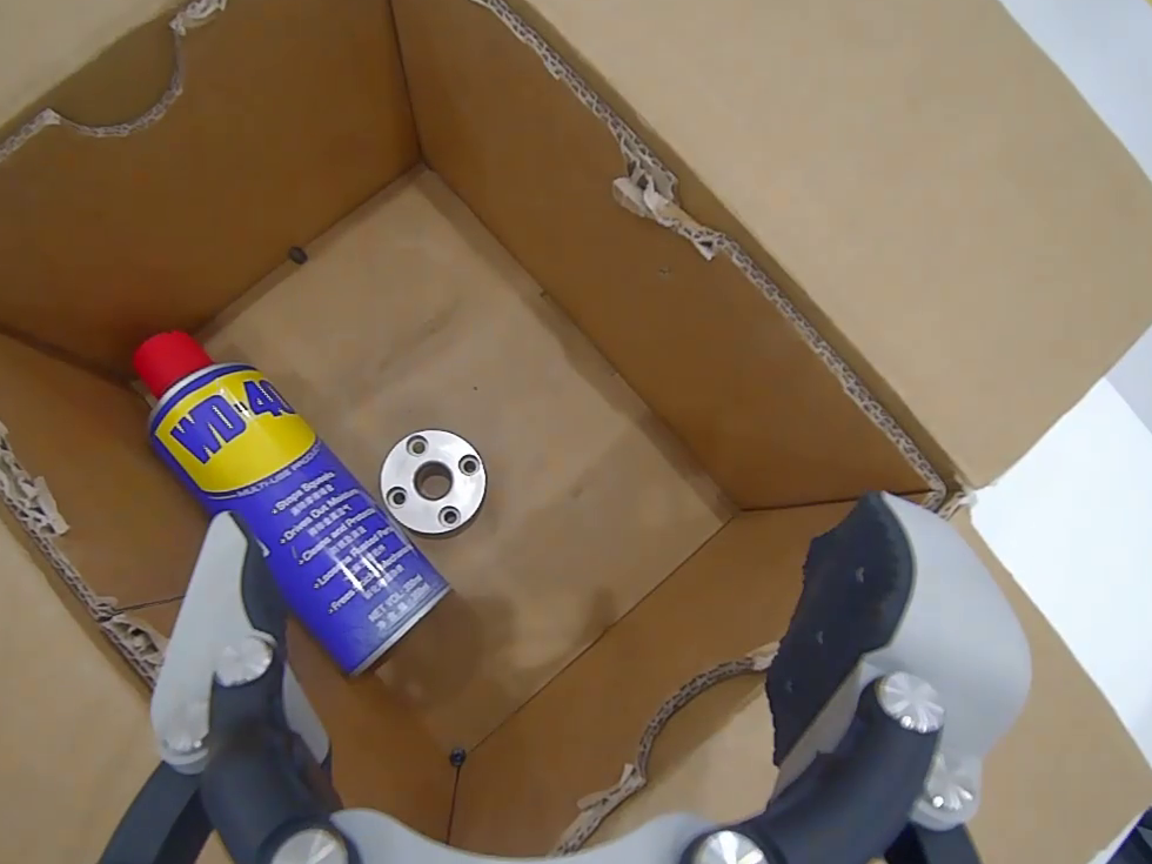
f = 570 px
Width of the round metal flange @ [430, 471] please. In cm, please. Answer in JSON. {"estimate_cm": 5.6}
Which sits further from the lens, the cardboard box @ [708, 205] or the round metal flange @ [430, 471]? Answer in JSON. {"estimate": "round metal flange"}
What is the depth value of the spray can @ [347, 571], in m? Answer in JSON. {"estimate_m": 0.255}
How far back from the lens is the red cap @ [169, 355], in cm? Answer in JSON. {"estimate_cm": 27.6}
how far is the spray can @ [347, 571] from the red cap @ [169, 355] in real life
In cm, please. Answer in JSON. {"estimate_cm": 14.4}
